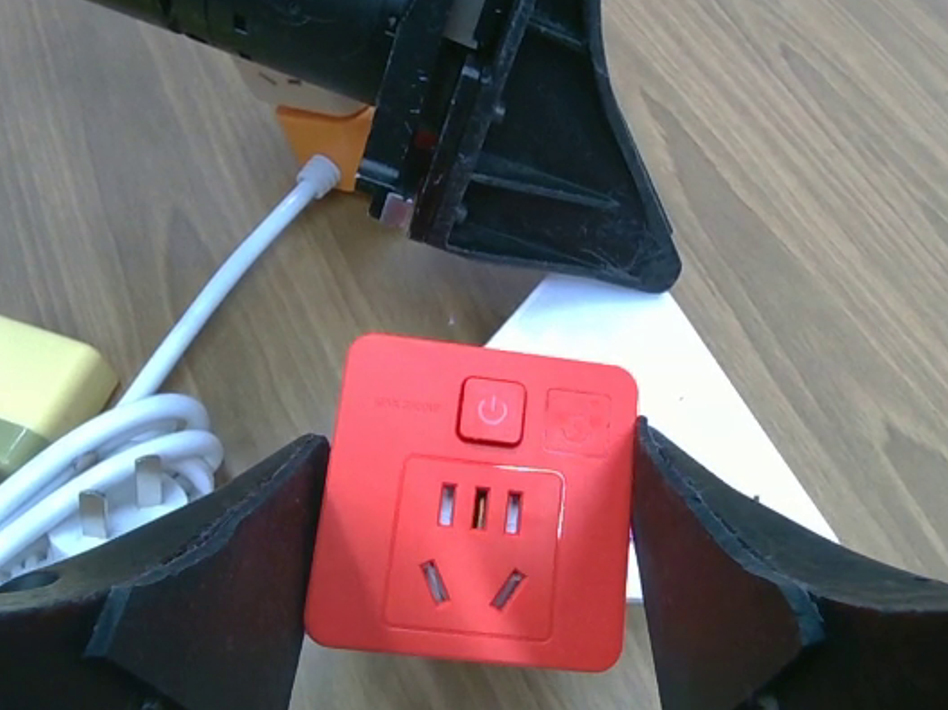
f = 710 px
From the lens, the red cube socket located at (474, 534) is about 13 cm away.
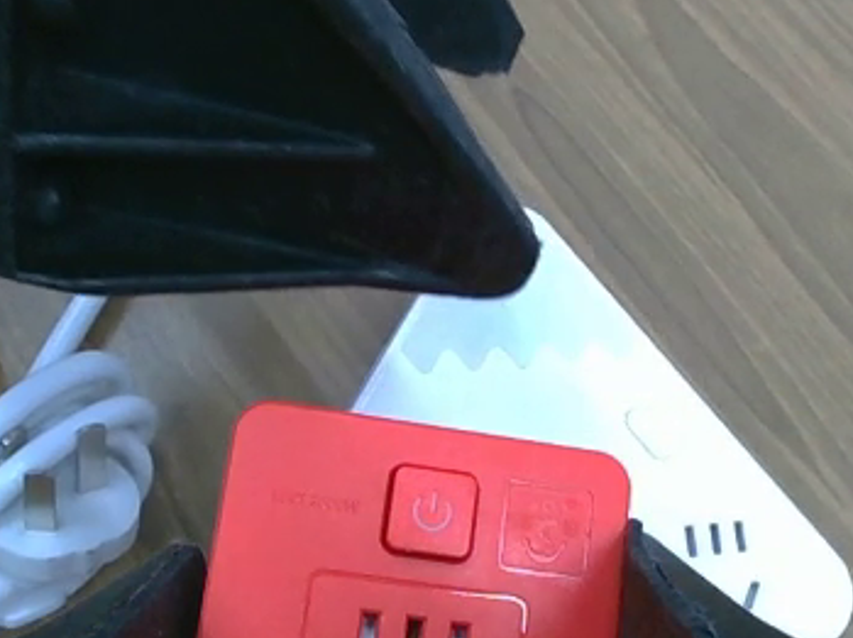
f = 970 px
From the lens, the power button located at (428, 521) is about 14 cm away.
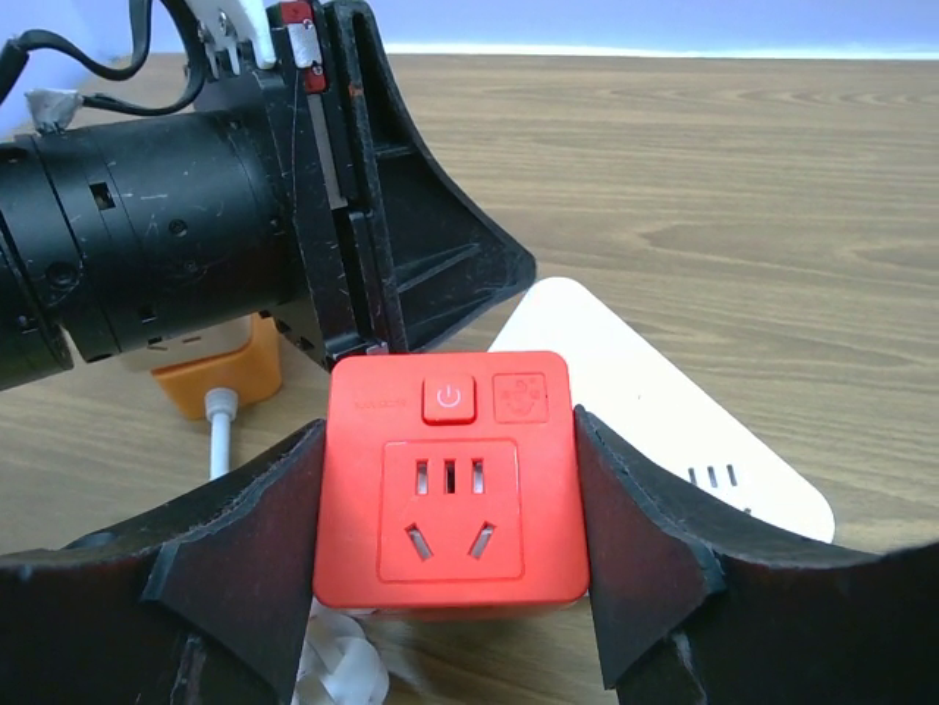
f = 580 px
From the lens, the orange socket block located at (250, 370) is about 24 cm away.
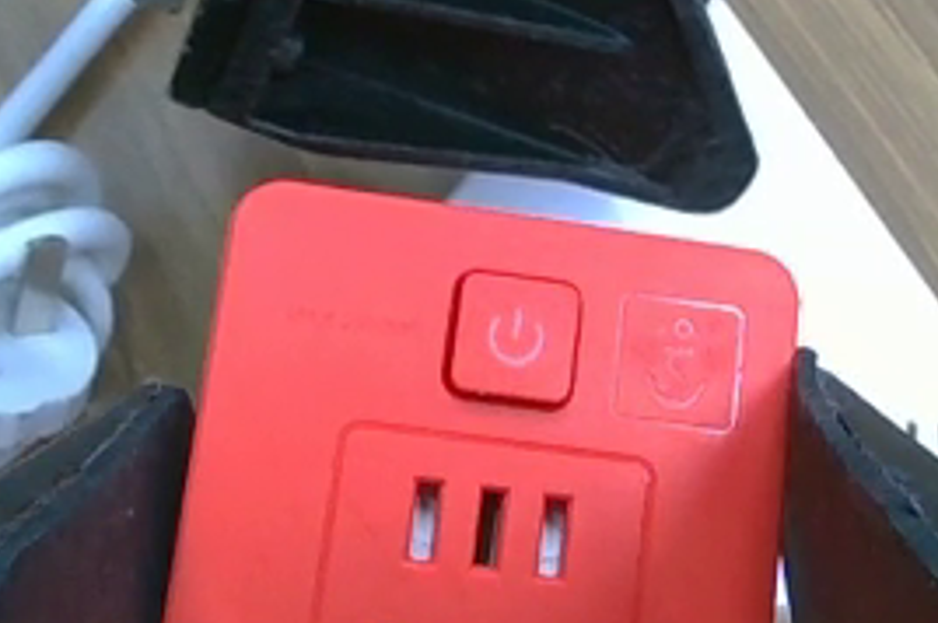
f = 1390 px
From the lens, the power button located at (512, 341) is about 14 cm away.
